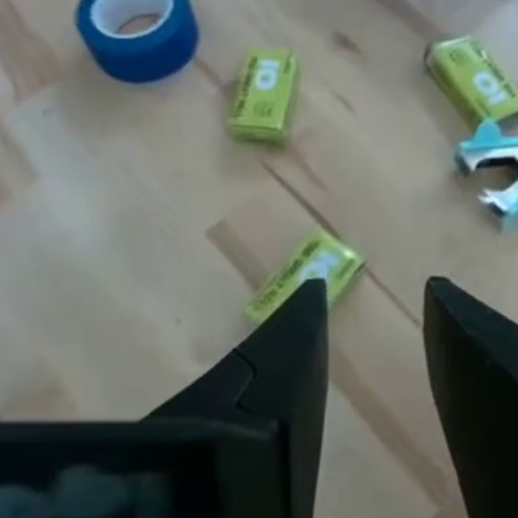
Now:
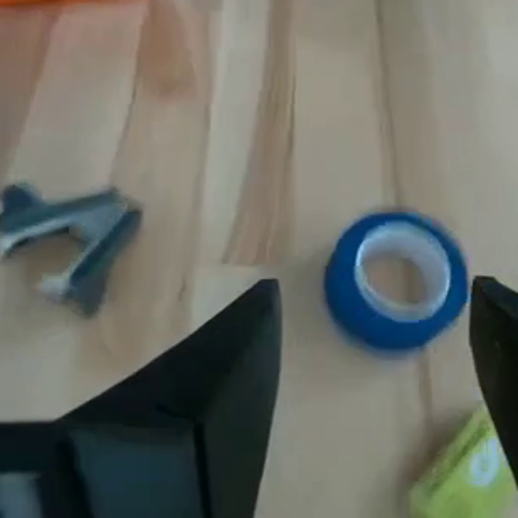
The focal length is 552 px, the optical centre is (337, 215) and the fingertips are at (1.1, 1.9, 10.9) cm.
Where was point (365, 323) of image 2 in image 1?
[143, 63]
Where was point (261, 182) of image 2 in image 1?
[5, 38]
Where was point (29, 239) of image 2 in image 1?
out of view
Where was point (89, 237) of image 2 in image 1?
out of view
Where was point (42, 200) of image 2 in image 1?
out of view
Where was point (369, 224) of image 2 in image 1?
out of view
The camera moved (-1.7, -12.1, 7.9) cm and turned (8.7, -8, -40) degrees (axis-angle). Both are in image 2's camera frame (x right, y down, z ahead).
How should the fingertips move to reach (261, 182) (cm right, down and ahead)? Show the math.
Same point in image 1: (5, 38)
Lens distortion: small
With the camera's turn undone = (5, 38) rotated by (-8.7, 8, 40) degrees = (253, 0)
Parallax in y = 0 − 182 = -182 px
Pixels from centre = 0 − 215 = -215 px
Depth = (focal length × move down − pixels from centre × move ahead) ÷ parallax = (552 × (-12.1) − (-215) × 7.9) ÷ (-182) = (-6679.2 − (-1698.5)) ÷ (-182) = -4980.7 ÷ (-182) = 27.4 cm
Right of the camera = (x − centre x) × depth ÷ focal length = (261 − 337) × 27.4 ÷ 552 = -3.8 cm
Down from the camera = (y − centre y) × depth ÷ focal length = (182 − 215) × 27.4 ÷ 552 = -1.6 cm
From the fingertips = (right, down, depth) − fingertips = (-3.8, -1.6, 27.4) − (1.1, 1.9, 10.9) = (-4.9, -3.5, 16.5) cm
Would closing now pinch that exact spot? no
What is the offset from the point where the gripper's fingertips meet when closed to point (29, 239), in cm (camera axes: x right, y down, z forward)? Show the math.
Same point in image 1: out of view, so can't triangulate
Depth by eye ≈ 22.4 cm
Right of the camera = (x − centre x) × depth ÷ focal length = (29 − 337) × 22.4 ÷ 552 = -12.5 cm
Down from the camera = (y − centre y) × depth ÷ focal length = (239 − 215) × 22.4 ÷ 552 = 1.0 cm
From the fingertips = (right, down, depth) − fingertips = (-12.5, 1.0, 22.4) − (1.1, 1.9, 10.9) = (-13.6, -0.9, 11.5) cm
Would closing now pinch that exact spot? no
